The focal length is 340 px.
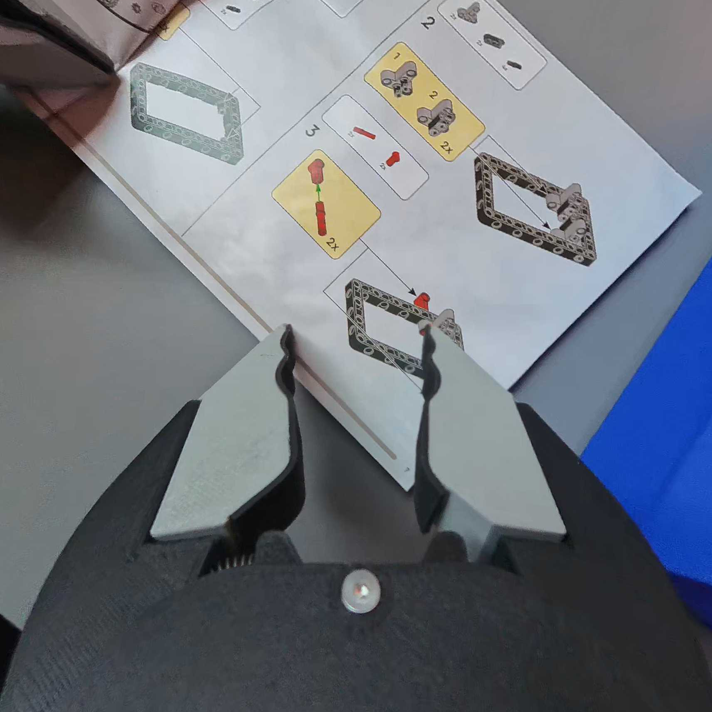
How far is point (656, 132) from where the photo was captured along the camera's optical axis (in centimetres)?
16.2

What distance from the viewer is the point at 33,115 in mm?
165

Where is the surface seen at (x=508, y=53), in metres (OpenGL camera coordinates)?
(0.073, 0.145, -0.162)

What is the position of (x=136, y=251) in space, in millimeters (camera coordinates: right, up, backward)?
(-104, 49, -161)

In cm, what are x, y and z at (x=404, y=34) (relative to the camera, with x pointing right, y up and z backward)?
(2.3, 15.3, -16.2)

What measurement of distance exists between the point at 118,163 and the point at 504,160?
0.597 ft

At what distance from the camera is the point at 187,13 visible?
163 mm

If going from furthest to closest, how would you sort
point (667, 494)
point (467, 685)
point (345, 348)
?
point (345, 348)
point (667, 494)
point (467, 685)

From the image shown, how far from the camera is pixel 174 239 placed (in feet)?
0.517

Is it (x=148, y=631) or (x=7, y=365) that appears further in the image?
(x=7, y=365)

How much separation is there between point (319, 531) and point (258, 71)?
216mm

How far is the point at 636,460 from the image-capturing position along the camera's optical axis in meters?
0.121

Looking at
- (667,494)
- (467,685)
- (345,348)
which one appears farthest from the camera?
(345,348)

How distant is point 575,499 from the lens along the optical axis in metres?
0.067

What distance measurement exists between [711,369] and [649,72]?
0.152 metres

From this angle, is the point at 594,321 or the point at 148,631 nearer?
the point at 148,631

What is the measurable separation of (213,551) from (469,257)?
0.149 m

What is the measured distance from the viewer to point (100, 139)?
16.1cm

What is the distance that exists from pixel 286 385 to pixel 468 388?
0.182 ft

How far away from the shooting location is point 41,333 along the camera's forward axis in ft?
0.522

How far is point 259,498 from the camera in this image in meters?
0.067

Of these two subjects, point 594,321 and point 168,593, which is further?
point 594,321

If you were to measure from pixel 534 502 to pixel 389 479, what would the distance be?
9.4 cm
